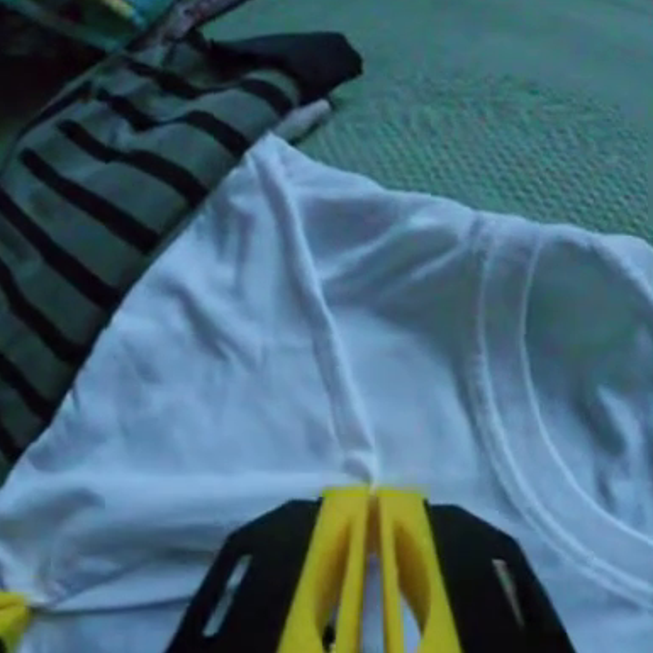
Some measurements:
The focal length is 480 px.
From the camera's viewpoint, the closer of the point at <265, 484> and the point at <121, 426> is the point at <265, 484>.
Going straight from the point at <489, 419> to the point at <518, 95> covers 22.0 centimeters.
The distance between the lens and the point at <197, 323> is 22.5 centimeters.
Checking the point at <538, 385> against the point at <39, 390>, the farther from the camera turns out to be the point at <39, 390>.
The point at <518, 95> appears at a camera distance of 28.3 centimeters.
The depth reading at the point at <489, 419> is 17.8 centimeters.
